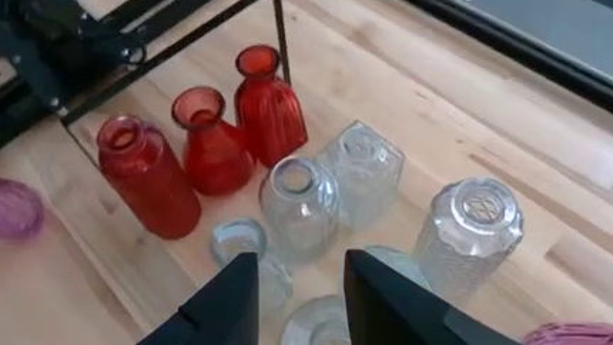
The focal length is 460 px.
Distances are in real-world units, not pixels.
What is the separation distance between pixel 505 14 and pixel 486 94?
147.6 cm

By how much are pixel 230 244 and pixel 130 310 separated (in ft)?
0.652

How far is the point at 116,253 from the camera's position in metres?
0.455

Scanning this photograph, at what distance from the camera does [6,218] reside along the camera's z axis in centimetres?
42.7

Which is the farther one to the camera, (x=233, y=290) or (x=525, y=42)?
(x=525, y=42)

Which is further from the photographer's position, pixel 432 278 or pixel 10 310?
pixel 10 310

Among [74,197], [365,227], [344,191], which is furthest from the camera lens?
[74,197]

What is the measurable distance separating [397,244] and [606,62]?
164.3 centimetres

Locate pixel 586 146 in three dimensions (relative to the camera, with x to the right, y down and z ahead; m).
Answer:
(0.281, -0.026, 0.499)

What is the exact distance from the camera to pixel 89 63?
56.2 centimetres

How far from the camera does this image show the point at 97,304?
16.83 inches

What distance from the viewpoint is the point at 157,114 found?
54.7 cm

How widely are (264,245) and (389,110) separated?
0.960ft

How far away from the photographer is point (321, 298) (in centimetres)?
30.3

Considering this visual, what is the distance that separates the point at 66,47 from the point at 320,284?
1.349 feet

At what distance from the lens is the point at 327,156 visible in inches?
14.28

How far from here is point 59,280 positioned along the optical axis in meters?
0.441

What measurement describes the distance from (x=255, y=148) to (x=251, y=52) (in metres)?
0.094

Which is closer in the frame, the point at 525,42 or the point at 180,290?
the point at 180,290

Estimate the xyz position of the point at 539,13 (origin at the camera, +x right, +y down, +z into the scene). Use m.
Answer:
(0.851, -0.583, 1.819)

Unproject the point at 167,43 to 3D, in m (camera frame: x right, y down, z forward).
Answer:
(-0.185, -0.171, 0.603)

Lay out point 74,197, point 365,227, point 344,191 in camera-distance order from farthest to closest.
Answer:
point 74,197
point 365,227
point 344,191

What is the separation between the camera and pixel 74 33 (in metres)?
0.531
